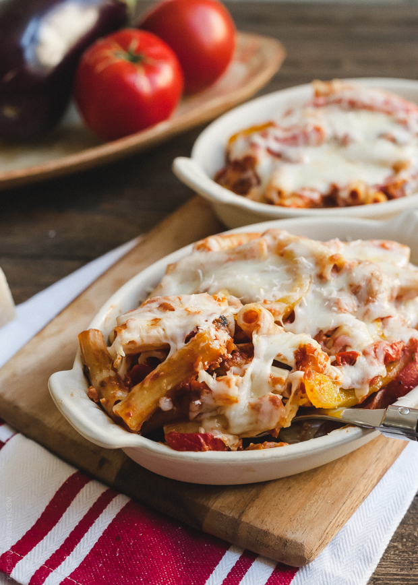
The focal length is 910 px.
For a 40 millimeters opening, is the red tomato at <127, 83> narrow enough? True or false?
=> false
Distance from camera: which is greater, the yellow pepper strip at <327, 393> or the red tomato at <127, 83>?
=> the red tomato
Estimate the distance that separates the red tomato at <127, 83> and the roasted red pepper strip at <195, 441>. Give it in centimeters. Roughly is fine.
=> roughly 31 centimeters
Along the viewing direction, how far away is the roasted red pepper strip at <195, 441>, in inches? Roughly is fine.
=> roughly 14 inches
